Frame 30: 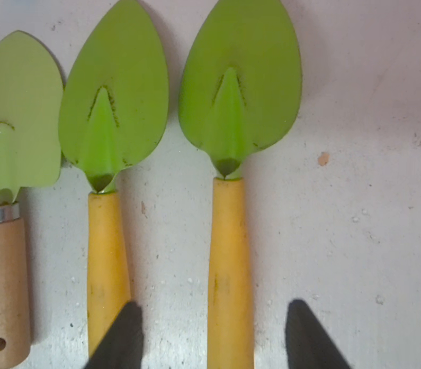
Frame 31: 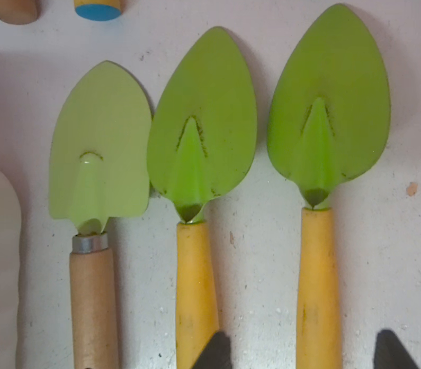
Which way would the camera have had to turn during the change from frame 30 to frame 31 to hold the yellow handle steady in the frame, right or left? Right.
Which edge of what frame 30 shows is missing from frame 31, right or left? Right.
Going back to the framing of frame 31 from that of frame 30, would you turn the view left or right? Left.
